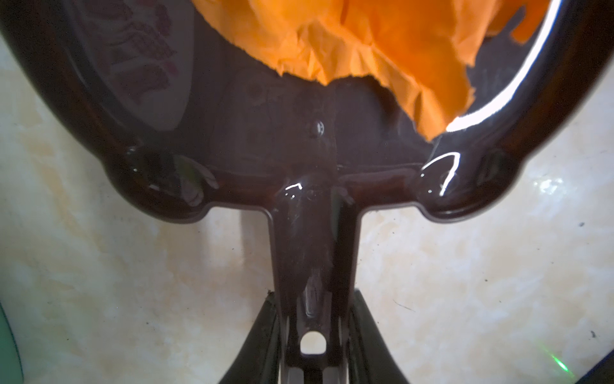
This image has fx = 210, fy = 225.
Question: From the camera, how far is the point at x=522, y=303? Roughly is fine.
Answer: Approximately 131 millimeters.

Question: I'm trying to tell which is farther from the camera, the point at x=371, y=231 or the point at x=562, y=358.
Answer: The point at x=562, y=358.

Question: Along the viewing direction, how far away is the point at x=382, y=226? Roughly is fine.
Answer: Approximately 109 millimeters.

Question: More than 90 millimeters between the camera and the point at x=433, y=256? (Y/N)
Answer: Y.

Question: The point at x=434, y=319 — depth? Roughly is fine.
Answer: Approximately 137 millimeters.

